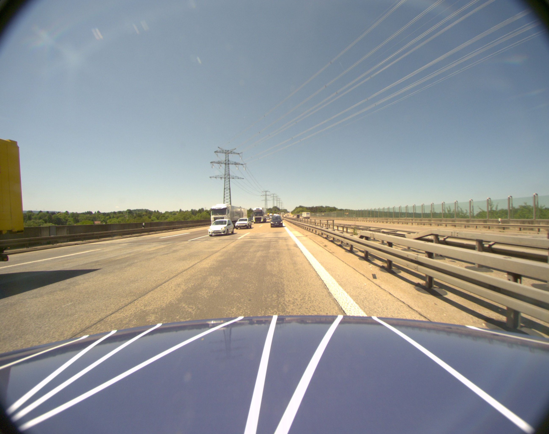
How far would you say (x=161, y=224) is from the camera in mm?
26924

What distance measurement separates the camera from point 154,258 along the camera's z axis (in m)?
8.37

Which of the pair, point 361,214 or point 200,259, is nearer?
point 200,259

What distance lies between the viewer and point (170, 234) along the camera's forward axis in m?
22.4

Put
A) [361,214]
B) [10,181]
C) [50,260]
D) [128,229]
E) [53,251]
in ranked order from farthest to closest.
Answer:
[361,214] > [128,229] > [53,251] > [50,260] > [10,181]

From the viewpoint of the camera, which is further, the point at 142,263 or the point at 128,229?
the point at 128,229

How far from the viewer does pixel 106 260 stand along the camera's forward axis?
8596 millimetres

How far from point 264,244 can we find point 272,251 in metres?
2.41

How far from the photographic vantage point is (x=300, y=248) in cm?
951

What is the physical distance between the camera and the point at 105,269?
6.92 meters

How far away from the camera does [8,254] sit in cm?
541

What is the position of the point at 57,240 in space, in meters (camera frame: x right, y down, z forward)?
(-14.84, 1.45, 13.13)

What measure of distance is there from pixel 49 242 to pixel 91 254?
5.43 metres

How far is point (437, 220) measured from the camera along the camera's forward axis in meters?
29.4

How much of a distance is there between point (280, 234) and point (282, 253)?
27.2 ft

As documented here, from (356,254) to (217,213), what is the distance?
25.3 metres

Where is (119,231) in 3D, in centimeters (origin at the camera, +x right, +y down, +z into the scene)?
(-1475, 119, 1826)

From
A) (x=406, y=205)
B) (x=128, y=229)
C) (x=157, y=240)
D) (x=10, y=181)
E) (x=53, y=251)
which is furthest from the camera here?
(x=406, y=205)

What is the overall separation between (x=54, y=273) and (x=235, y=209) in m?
26.9

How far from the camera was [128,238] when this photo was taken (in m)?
18.6

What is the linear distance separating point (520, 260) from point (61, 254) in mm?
18437

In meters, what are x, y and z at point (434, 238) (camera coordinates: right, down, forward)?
(5.24, 0.63, 6.35)

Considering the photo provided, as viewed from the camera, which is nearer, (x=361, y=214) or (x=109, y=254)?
(x=109, y=254)
